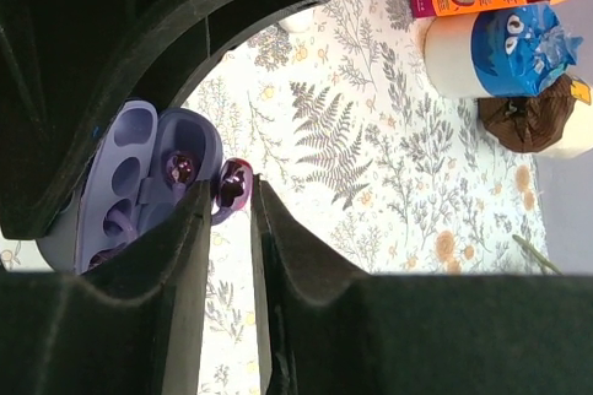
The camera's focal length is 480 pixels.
If the robot turns its camera a little to the right, does the shiny purple earbud @ (181, 168) move toward the middle of the view?

no

If the pale lavender charging case @ (127, 180) were slid sideways to the farther side edge of the photo, which edge would it reach, right or left?

right

